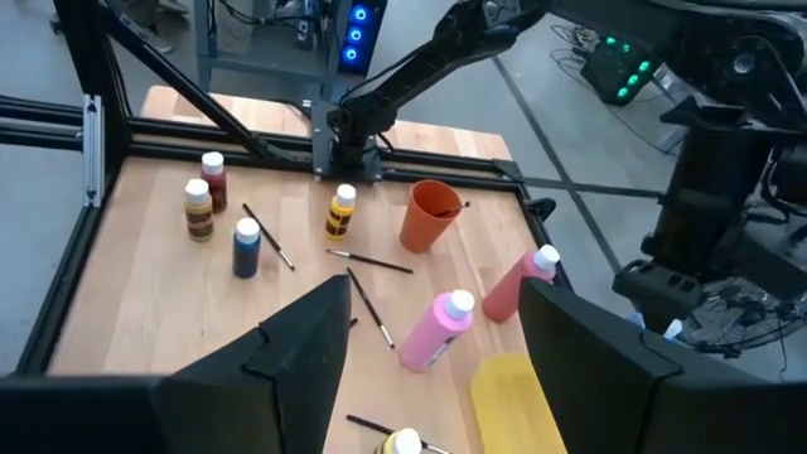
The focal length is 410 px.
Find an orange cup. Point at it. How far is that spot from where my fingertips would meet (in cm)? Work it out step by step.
Where the fingertips would meet: at (441, 293), depth: about 10.9 cm
Orange cup: at (433, 196), depth: about 66.3 cm
Forward = object depth - fingertip depth = 66.3 - 10.9 = 55.4 cm
Right of the fingertips: about 4.0 cm
Down from the fingertips: about -6.4 cm
Total distance = sqrt(forward^2 + right^2 + down^2) = sqrt(55.4^2 + 4.0^2 + (-6.4)^2) = 55.9 cm
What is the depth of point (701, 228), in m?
0.33
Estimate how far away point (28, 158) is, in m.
1.51
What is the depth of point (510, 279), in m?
0.59
